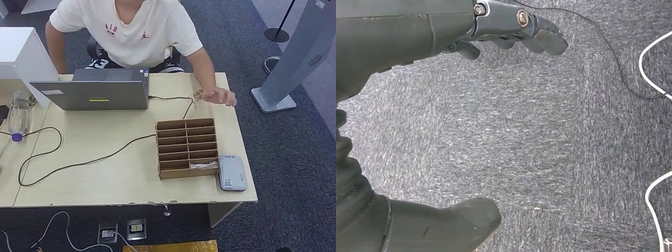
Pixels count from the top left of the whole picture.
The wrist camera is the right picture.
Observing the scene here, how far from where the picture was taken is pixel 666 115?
53.4 cm

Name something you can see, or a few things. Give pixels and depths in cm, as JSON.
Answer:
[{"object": "carpet", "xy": [540, 157], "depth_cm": 63.8}]

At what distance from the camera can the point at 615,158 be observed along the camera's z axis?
0.553 meters

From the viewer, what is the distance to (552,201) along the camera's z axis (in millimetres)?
585

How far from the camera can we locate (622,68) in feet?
2.015

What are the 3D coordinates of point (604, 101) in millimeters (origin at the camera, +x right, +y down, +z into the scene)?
(276, -67, 607)

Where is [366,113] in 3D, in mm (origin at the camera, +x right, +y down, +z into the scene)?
(-621, -58, 1037)

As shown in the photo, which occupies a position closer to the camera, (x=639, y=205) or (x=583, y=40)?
(x=639, y=205)

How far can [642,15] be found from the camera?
63.6 centimetres

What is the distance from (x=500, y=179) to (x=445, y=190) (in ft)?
0.649

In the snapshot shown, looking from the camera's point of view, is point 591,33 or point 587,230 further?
point 591,33

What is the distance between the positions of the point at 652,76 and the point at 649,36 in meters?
0.127

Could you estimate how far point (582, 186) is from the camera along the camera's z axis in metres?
0.565

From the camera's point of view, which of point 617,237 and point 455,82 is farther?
point 455,82

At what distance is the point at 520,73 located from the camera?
0.757 m

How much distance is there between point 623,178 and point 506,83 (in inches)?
17.89

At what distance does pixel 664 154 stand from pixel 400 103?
0.941 metres

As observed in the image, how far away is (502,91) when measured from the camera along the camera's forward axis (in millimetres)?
768
